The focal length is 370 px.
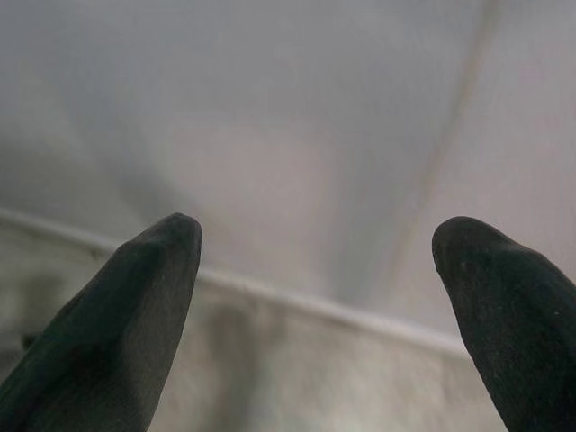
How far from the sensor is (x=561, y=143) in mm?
229

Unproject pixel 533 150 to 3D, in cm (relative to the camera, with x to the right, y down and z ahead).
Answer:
(16.2, -4.1, 24.0)

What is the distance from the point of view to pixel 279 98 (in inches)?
10.62

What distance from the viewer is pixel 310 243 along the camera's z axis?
0.47 meters

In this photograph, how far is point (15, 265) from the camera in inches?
33.95

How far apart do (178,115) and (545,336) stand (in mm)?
317

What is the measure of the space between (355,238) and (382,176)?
121mm

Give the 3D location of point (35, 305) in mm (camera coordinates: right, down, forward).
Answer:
(-561, 207, 813)

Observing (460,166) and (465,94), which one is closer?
(465,94)

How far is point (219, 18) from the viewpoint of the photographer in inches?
8.94

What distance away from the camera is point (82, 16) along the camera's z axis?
261 millimetres

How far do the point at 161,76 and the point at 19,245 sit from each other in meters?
0.84

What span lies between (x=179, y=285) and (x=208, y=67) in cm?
22.2

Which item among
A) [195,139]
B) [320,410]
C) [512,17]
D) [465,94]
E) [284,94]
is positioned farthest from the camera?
[320,410]

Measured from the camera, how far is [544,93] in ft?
0.67

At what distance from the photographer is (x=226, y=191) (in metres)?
0.41

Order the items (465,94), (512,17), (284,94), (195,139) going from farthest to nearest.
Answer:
1. (195,139)
2. (284,94)
3. (465,94)
4. (512,17)

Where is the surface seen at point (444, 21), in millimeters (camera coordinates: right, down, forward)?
(81, -99, 188)

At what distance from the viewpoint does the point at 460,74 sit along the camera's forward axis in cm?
21.1

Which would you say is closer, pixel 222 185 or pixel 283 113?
pixel 283 113

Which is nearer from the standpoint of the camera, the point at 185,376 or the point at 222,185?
the point at 222,185

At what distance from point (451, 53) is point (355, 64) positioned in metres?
0.06

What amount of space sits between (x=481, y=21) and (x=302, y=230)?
0.962 feet
